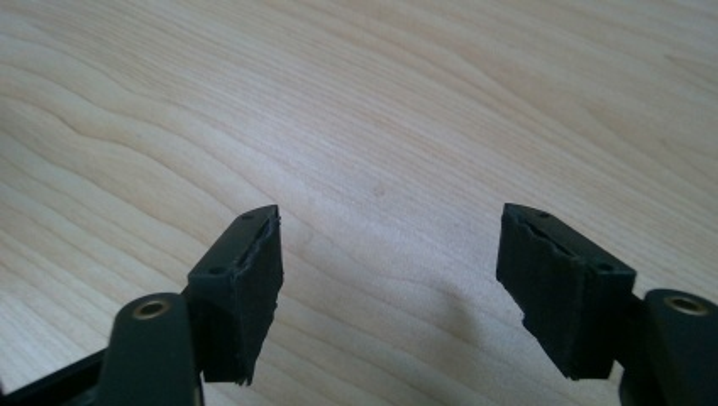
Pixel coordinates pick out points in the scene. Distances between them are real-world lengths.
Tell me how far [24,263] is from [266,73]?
11.5 cm

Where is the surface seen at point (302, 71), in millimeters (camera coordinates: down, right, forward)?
(-60, -26, 169)

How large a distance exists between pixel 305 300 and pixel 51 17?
0.19 m

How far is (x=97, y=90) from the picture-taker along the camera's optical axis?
0.16 m

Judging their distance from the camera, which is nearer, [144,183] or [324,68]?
[144,183]

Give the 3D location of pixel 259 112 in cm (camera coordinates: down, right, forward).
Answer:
(-3.8, -4.2, 15.7)

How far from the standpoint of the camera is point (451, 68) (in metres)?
0.17

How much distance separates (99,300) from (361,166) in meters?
0.10

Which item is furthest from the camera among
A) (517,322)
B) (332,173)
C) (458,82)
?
(458,82)

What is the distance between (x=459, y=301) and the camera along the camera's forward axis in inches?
4.79

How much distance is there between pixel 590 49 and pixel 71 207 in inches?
9.39

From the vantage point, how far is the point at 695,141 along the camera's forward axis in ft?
0.52

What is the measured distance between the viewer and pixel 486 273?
12.7 cm

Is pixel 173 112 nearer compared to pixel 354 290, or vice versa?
pixel 354 290

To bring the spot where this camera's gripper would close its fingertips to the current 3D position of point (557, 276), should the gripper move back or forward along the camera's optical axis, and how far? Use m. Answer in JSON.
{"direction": "back", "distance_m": 0.039}

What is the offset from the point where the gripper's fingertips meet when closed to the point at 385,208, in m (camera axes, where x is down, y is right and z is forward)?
(-0.004, 0.001, 0.025)

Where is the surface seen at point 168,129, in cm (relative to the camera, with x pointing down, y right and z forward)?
(-3.0, -7.8, 15.1)

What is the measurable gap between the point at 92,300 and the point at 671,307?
0.15 m

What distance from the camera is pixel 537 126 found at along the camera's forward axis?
6.22 inches

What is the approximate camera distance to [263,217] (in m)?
0.09

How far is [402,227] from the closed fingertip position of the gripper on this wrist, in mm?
22

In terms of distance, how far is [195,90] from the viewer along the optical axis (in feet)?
0.53

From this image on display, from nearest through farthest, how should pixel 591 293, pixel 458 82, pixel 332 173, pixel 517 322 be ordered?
pixel 591 293 < pixel 517 322 < pixel 332 173 < pixel 458 82

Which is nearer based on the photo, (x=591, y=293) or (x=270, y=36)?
(x=591, y=293)

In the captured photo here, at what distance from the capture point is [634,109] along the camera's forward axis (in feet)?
0.54

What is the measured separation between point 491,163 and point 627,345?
0.306 ft

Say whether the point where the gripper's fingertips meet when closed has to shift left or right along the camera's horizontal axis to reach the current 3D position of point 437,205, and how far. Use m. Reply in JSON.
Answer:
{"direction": "right", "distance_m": 0.021}
